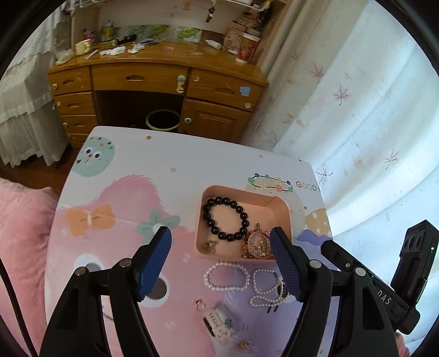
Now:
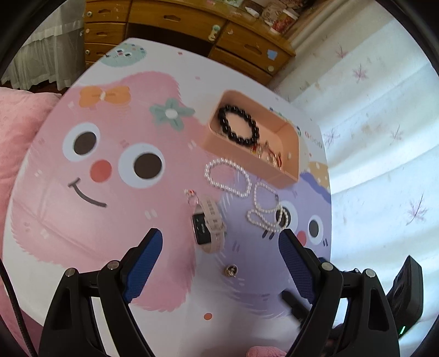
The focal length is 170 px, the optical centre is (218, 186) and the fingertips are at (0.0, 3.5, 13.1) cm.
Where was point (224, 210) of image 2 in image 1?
[229, 306]
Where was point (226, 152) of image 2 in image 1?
[220, 256]
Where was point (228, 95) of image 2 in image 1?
[209, 190]
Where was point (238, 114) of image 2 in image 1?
[223, 203]
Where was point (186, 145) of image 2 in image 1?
[182, 259]
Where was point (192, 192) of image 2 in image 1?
[198, 301]
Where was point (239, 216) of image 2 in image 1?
[243, 305]
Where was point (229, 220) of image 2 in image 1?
[235, 311]
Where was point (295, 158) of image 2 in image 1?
[287, 231]
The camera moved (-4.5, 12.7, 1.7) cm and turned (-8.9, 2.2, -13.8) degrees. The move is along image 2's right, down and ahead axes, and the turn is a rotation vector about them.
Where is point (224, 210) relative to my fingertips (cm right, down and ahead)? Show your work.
Match in image 1: (229, 306)
Lens distortion: too large to triangulate
Depth ≈ 25.0 cm
Right of the camera = (x − centre x) × depth ÷ focal length = (224 − 218) × 25.0 ÷ 170 = 0.9 cm
Down from the camera = (y − centre y) × depth ÷ focal length = (210 − 186) × 25.0 ÷ 170 = 3.5 cm
From the fingertips = (right, down, depth) − fingertips = (0.9, 3.5, 25.0) − (0.0, 3.5, 13.1) = (0.9, 0.0, 11.9) cm
Between the fingers? no
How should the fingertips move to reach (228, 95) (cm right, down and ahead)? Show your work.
Match in image 1: (209, 190)
Lens distortion: too large to triangulate
Depth ≈ 28.3 cm
Right of the camera ≈ 1.9 cm
Down from the camera ≈ -17.0 cm
From the fingertips = (right, down, depth) − fingertips = (1.9, -17.0, 28.3) − (0.0, 3.5, 13.1) = (1.9, -20.5, 15.2) cm
Between the fingers? no
